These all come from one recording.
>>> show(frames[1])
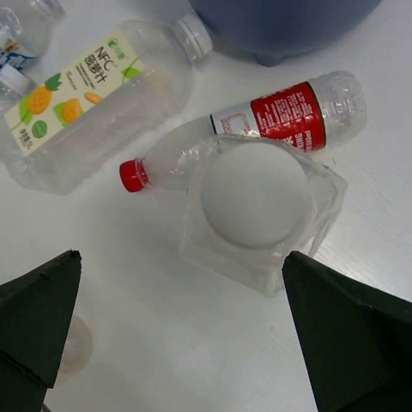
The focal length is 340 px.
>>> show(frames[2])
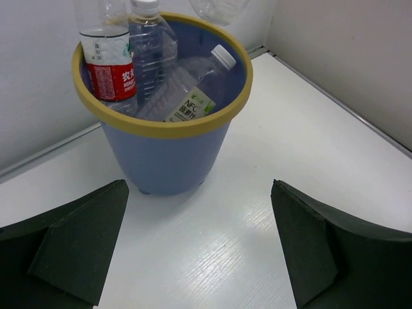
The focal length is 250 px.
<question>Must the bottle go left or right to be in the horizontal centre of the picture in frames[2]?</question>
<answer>right</answer>
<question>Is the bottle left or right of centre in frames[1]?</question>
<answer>right</answer>
